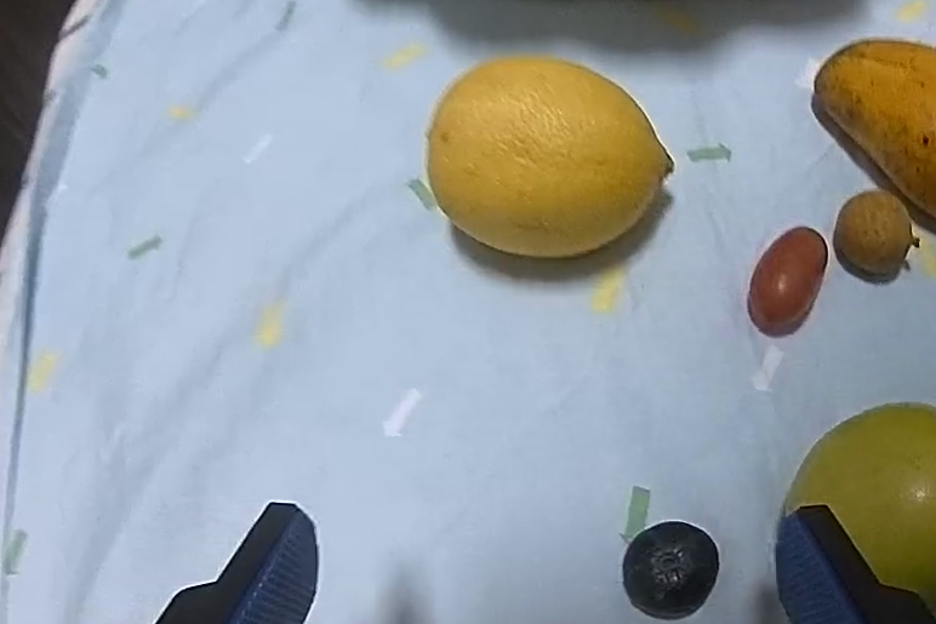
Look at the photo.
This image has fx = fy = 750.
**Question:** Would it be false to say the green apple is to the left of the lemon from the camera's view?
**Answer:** Yes.

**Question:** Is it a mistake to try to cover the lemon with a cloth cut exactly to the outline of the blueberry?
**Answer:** Yes.

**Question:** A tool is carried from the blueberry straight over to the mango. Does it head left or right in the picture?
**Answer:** Right.

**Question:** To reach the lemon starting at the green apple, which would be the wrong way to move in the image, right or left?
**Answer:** Right.

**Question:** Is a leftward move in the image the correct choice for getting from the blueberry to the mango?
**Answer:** No.

